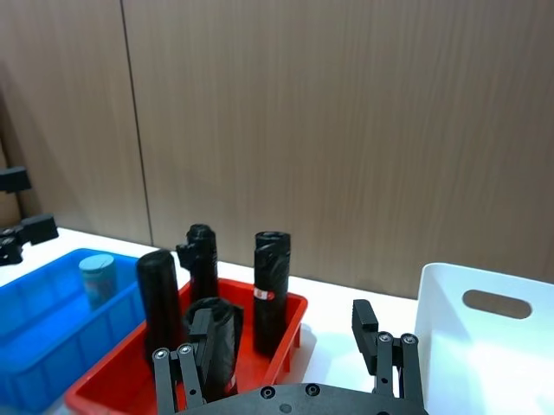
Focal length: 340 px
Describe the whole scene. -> Three open plastic containers, one blue, one red and one white, stand on a white surface in front of a wood-grain panel. The red one holds several black items, and the blue one has a small pale blue-green object in it. Black gripper parts show at the bottom and left edges of the photo.
which one closer to camera, point (155,231) or the blue box at (39,322)? -> The blue box at (39,322)
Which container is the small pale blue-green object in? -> The blue bin
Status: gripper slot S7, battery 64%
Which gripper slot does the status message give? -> S7
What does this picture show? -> It shows black gripper fingers in front of blue, red and white plastic bins on a white surface, with several black items in the red bin.
